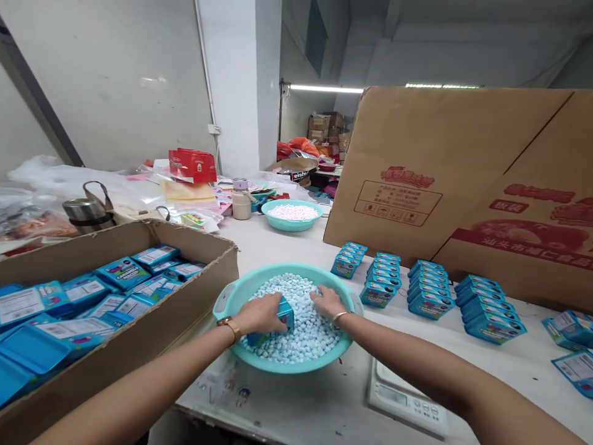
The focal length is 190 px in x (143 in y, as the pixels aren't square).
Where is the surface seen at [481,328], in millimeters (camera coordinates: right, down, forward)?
(482, 364, 471)

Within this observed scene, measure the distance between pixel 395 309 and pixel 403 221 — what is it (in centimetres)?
36.8

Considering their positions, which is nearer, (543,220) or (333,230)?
(543,220)

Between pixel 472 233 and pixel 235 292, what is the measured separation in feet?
2.391

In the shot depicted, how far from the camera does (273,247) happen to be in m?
1.110

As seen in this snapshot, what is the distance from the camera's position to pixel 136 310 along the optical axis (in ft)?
1.286

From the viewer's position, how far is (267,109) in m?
1.549

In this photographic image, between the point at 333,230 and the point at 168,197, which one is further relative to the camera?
the point at 168,197

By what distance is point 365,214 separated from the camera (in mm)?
695

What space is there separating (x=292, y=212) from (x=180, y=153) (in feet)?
2.231

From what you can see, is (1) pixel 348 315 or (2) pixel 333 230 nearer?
(1) pixel 348 315

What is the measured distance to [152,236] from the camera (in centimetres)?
64.8

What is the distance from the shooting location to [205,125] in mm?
1575

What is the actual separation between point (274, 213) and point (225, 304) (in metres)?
0.673

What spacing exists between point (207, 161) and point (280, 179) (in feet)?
2.500

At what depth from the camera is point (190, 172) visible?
1016 millimetres

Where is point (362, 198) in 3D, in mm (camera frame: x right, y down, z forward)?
(236, -111, 670)

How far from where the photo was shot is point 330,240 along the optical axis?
84.9 centimetres

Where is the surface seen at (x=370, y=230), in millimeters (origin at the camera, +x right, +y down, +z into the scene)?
(286, 42, 725)

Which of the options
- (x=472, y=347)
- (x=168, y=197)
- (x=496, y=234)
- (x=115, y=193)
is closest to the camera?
(x=472, y=347)

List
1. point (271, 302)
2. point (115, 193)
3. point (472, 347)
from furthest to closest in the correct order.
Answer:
point (115, 193) → point (472, 347) → point (271, 302)

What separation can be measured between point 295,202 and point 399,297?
0.778 m

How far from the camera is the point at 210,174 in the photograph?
3.607 feet
